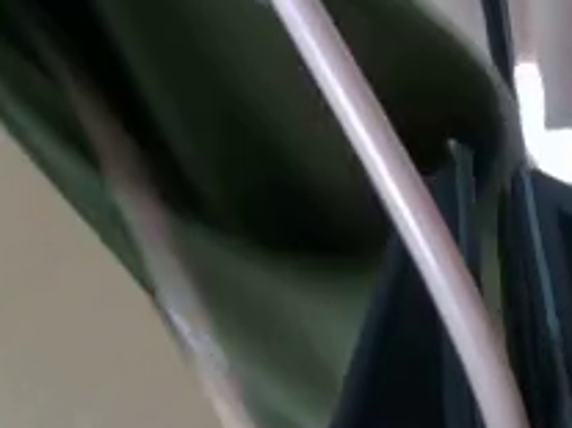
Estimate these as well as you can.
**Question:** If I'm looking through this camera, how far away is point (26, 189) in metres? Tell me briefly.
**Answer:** Approximately 1.47m.

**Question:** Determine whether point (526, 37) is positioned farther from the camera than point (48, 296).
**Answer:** no

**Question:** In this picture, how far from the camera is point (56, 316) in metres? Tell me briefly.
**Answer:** About 1.33m.

